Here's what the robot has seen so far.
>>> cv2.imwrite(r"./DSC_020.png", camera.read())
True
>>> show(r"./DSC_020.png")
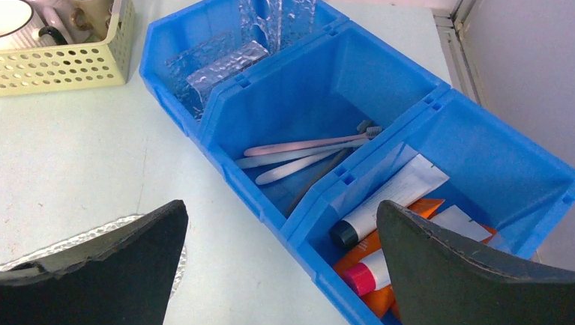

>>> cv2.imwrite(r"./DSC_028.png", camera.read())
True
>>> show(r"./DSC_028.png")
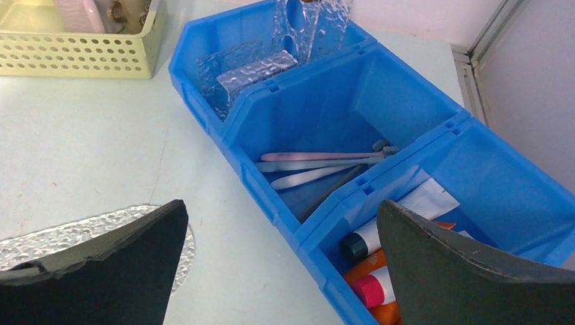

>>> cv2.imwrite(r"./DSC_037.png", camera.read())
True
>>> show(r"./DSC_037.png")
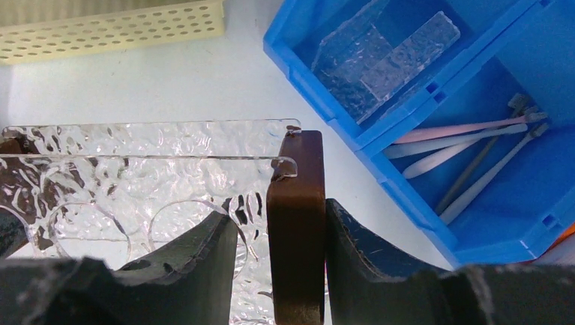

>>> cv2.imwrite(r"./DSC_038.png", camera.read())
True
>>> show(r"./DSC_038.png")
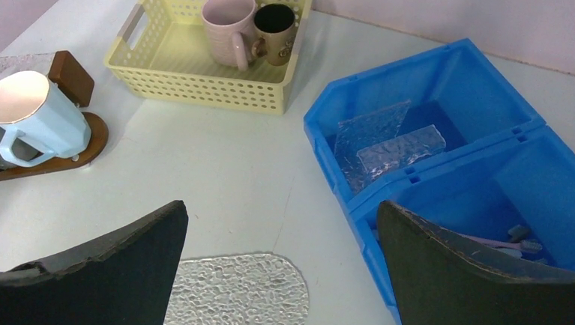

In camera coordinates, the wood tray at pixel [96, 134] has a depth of 49.5 cm.
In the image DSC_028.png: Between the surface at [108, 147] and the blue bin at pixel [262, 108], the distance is 22.2 cm.
